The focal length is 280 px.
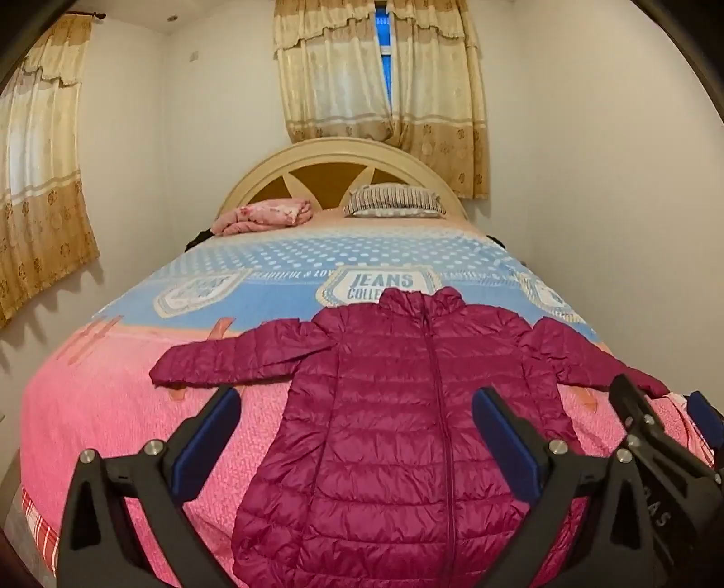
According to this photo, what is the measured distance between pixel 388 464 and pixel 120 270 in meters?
2.057

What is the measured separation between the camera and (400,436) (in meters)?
0.306

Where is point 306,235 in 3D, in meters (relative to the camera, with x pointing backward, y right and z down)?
(-1.243, -0.222, -0.338)

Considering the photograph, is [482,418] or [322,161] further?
[322,161]

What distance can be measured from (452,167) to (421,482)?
188.8 cm

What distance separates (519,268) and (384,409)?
2.365ft

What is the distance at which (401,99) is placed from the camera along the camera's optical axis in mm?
1446

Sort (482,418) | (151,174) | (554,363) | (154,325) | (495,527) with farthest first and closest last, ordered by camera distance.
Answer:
(151,174), (154,325), (554,363), (495,527), (482,418)

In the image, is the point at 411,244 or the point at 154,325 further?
the point at 411,244

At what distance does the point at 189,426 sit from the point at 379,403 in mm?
305

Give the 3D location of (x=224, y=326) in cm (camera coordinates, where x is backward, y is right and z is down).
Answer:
(-57.5, -28.9, 3.9)

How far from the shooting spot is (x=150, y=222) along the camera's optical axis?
1.664 meters

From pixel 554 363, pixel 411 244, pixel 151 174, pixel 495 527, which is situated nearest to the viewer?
pixel 495 527

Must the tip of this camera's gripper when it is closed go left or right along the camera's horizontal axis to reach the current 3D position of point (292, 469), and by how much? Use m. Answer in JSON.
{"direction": "left", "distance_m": 0.071}

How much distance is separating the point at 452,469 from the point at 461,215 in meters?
1.789

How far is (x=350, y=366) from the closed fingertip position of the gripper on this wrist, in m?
0.295

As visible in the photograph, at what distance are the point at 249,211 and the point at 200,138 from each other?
1.051 meters

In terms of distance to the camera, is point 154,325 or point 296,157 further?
point 296,157

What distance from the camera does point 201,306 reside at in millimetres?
672

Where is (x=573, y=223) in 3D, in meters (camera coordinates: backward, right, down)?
(-1.257, 1.351, -0.527)

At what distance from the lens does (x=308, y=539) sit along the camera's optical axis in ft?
0.679

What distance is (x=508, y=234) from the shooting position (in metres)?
1.820

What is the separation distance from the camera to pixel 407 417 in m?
0.331

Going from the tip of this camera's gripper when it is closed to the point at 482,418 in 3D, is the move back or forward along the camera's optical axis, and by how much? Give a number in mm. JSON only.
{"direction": "back", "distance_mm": 37}

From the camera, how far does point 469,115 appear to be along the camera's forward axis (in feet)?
4.679

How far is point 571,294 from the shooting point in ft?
4.574

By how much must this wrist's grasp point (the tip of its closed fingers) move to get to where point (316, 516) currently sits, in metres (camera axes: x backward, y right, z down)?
(-0.097, -0.039, 0.180)
